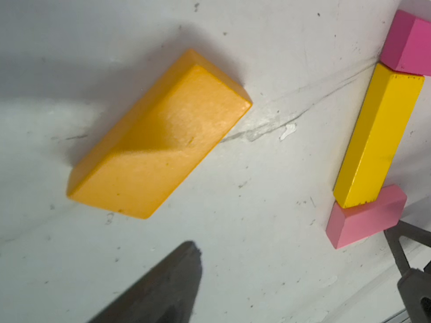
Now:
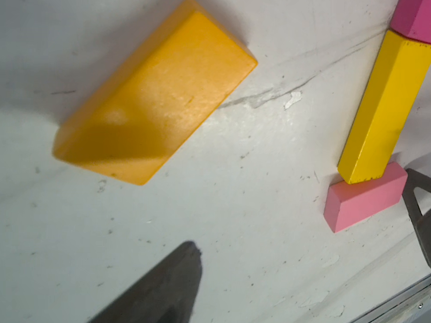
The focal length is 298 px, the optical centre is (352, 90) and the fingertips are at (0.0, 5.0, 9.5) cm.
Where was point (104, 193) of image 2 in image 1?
[112, 225]
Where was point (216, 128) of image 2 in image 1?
[215, 161]
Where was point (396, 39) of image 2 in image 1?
[385, 73]
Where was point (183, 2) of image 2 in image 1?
[184, 53]
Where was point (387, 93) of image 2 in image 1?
[378, 122]
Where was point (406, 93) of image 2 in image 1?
[396, 122]
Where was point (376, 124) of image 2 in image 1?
[368, 152]
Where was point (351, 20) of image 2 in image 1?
[342, 56]
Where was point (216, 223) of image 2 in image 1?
[217, 249]
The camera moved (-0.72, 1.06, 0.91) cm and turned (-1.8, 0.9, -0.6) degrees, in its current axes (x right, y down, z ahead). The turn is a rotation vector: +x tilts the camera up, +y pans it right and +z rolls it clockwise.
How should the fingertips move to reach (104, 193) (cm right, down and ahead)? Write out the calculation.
Match in image 1: (112, 225)
Lens distortion: small, but non-square pixels can throw off triangulation
Depth ≈ 11.5 cm
Right of the camera ≈ -9.6 cm
Down from the camera ≈ 3.7 cm
From the fingertips = (right, down, depth) - fingertips = (-9.6, 3.7, 11.5) - (0.0, 5.0, 9.5) = (-9.6, -1.3, 2.0) cm
Between the fingers? no
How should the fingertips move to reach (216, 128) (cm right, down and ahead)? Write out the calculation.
Match in image 1: (215, 161)
Lens distortion: small
Corrected for the turn = (215, 161) rotated by (1.8, -0.9, 0.6) degrees = (210, 150)
Disparity in y = 150 - 128 = 22 px
Pixels from centre = 150 - 90 = 60 px
Depth = (focal length · move down - pixels from centre · move ahead) / disparity = (298 · 1.06 - 60 · 0.91) / 22 = (315.88 - 54.6) / 22 = 261.28 / 22 = 11.9 cm
Right of the camera = (x - centre x) · depth / focal length = (216 - 352) · 11.9 / 298 = -5.4 cm
Down from the camera = (y - centre y) · depth / focal length = (128 - 90) · 11.9 / 298 = 1.5 cm
From the fingertips = (right, down, depth) - fingertips = (-5.4, 1.5, 11.9) - (0.0, 5.0, 9.5) = (-5.4, -3.5, 2.4) cm
Between the fingers? no
